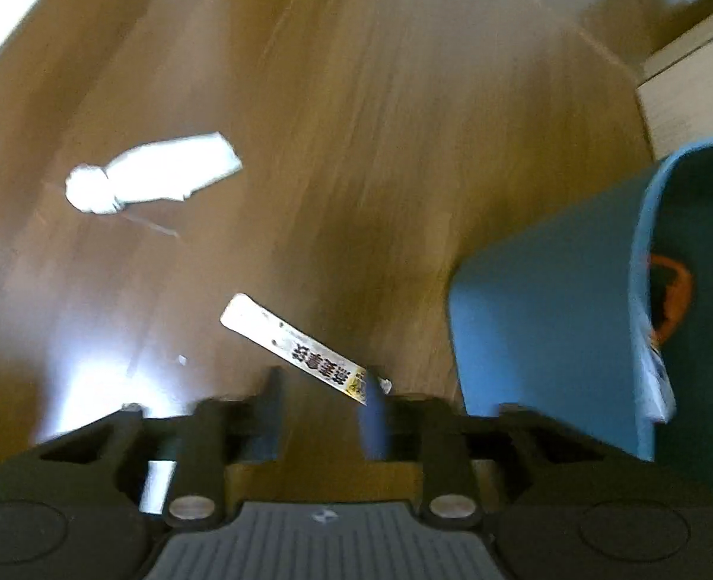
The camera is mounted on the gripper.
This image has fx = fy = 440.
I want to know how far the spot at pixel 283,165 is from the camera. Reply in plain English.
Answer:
The distance from the camera to the spot at pixel 283,165 is 37.8 centimeters.
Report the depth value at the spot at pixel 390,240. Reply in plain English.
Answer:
The spot at pixel 390,240 lies at roughly 39.2 centimeters from the camera.
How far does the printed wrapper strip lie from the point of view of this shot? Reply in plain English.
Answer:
Along the camera's viewing axis, the printed wrapper strip is 35.4 centimeters out.
